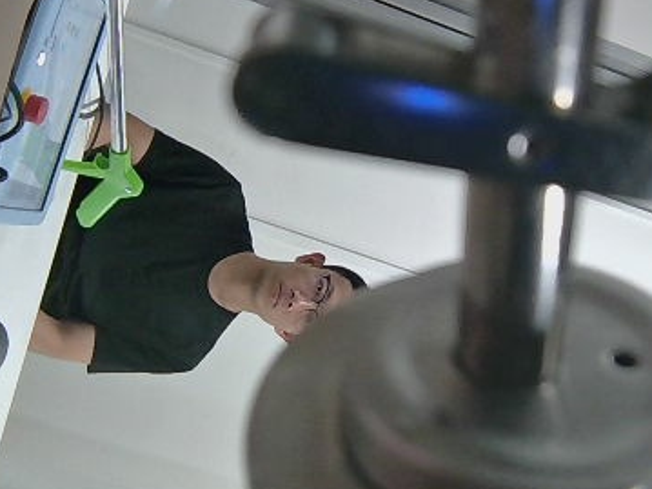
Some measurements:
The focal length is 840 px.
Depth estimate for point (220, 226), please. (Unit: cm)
Approximately 177.0 cm
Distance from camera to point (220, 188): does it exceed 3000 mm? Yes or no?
No
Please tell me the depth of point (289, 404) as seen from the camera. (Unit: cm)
Approximately 14.0 cm
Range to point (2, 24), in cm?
Approximately 54.8 cm
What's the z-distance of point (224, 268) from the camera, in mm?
Approximately 1794 mm
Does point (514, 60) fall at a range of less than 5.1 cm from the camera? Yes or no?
No
